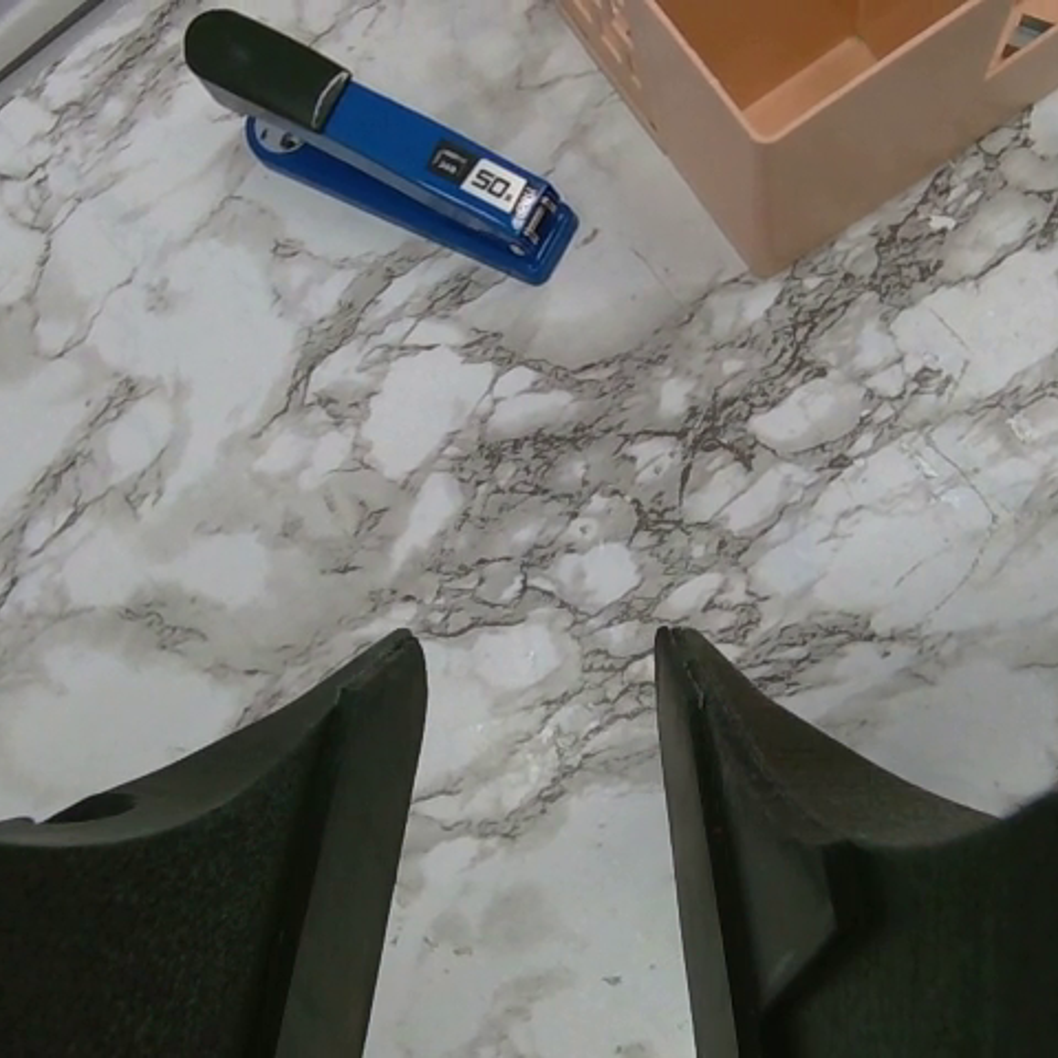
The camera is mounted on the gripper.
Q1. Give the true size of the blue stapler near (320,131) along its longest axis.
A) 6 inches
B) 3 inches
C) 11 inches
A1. A)

